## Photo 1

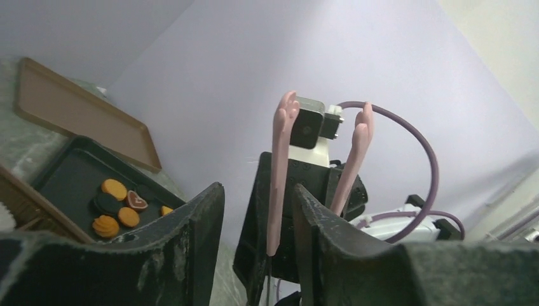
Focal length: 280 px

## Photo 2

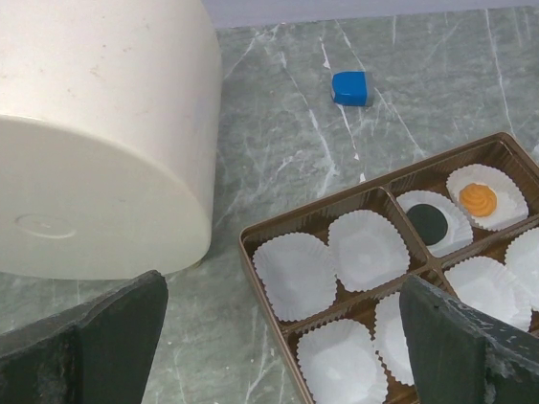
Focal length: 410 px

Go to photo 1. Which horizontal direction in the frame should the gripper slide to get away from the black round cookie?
right
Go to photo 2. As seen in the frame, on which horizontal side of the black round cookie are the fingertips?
left
